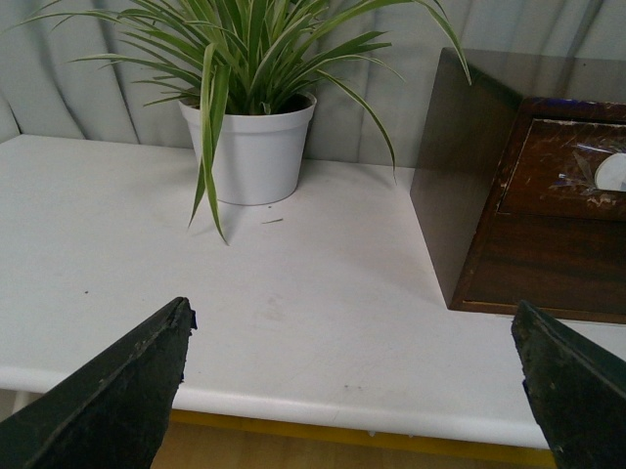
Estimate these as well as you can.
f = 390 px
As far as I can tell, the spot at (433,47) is 57.1 cm from the camera.
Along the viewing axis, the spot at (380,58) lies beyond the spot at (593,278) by 22.8 cm.
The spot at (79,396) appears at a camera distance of 6.5 cm.
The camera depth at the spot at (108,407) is 6.6 cm.
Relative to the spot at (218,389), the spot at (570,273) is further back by 4.7 cm.
